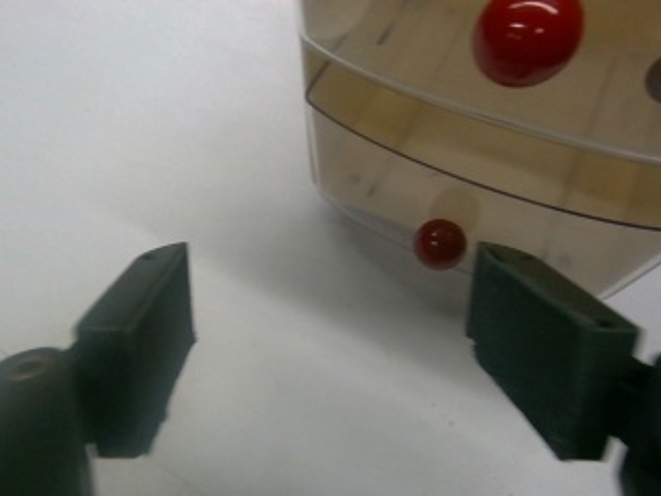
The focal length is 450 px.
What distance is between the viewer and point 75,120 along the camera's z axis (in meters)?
0.262

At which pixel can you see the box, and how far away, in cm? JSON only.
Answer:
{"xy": [515, 135], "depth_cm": 22.2}

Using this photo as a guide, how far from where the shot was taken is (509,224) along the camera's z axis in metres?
0.146

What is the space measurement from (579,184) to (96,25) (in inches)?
12.44

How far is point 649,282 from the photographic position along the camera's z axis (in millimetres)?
207

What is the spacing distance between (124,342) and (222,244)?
16.1 cm

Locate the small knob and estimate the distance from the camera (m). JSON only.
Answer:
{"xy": [441, 242], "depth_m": 0.154}

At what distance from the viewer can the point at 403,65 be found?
24.3 cm

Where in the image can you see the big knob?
(527, 36)

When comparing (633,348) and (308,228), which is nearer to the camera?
(633,348)

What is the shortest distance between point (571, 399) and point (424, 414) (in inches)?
4.63

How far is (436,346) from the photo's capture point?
0.645 feet

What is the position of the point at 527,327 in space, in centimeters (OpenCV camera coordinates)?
(3.6, 1.5, 8.5)

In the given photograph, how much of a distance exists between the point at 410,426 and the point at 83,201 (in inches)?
7.91

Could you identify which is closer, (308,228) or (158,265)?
(158,265)

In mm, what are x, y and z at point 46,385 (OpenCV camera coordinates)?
(-38, 19, 57)

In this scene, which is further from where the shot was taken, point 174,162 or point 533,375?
point 174,162

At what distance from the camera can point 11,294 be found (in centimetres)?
21.3

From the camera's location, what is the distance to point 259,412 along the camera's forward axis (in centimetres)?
18.6

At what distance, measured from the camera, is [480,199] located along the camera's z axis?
0.462 ft
